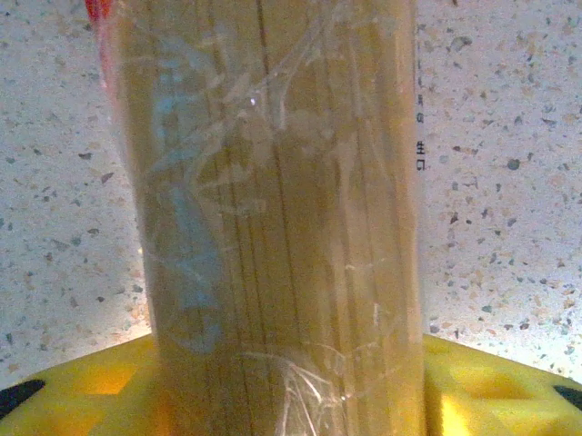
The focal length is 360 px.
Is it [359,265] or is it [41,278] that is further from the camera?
[41,278]

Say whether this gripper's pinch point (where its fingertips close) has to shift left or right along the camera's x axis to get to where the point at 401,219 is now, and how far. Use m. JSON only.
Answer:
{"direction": "right", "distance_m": 0.019}

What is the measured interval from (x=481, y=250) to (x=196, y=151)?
8.3cm

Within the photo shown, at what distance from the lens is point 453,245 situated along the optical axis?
0.325 ft

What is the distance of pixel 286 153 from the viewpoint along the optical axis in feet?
0.200

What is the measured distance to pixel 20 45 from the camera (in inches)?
3.49

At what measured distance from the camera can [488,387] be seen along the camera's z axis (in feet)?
0.227

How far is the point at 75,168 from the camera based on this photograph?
3.59 inches

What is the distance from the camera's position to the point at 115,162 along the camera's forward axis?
92 millimetres

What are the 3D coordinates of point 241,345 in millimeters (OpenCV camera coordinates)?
(-9, 23, 64)

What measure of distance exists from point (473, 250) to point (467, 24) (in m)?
0.062

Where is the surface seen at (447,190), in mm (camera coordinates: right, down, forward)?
(44, -8, 98)

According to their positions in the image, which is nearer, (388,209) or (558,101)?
(388,209)

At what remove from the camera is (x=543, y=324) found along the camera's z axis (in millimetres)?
102

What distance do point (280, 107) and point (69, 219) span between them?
0.067m

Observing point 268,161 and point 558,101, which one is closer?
point 268,161

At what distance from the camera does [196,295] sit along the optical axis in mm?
64

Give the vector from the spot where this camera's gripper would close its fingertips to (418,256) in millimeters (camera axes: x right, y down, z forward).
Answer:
(34, -23, 5)

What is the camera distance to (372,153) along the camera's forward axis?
6.3 cm

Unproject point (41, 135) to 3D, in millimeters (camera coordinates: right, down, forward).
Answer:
(-64, -21, 90)

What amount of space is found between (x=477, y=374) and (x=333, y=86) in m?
0.062

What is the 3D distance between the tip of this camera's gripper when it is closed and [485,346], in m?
0.056

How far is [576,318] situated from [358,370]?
8.2cm
